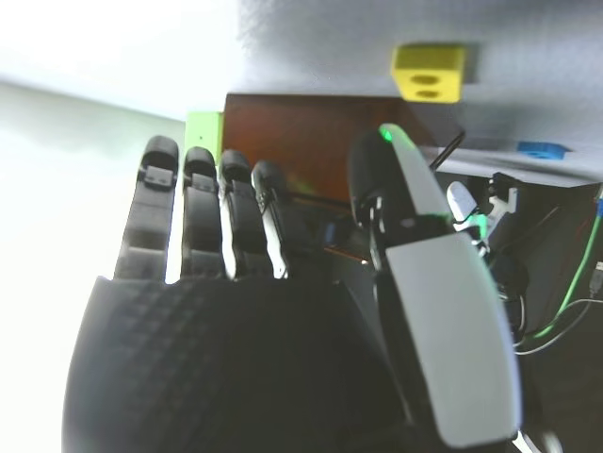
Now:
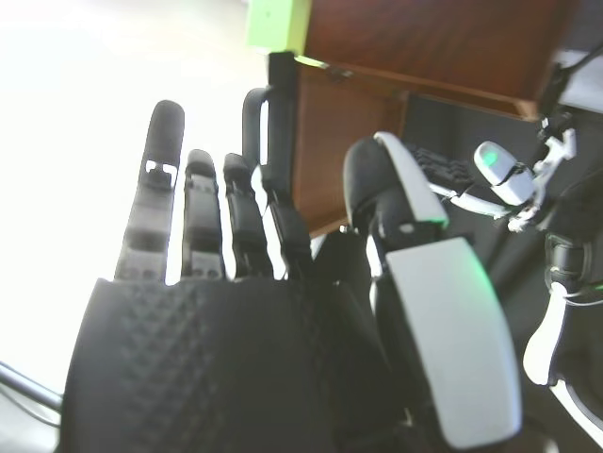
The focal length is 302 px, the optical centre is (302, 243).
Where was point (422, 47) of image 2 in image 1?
[299, 176]
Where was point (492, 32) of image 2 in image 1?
[342, 164]
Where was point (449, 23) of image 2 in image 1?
[314, 159]
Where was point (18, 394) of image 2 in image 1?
out of view
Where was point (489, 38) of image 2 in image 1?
[341, 168]
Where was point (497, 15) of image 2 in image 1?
[344, 153]
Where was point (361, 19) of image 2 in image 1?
[256, 157]
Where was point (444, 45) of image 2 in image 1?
[313, 174]
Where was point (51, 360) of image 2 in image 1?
out of view
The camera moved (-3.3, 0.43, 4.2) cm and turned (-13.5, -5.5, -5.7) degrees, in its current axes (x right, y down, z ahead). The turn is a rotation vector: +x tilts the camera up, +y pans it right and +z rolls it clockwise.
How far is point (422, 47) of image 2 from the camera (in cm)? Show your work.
Same point in image 1: (299, 176)
Lens distortion: too large to triangulate
Depth by eye: about 13.3 cm
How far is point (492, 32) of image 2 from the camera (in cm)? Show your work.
Same point in image 1: (342, 164)
Lens distortion: too large to triangulate
Depth by eye: about 12.0 cm
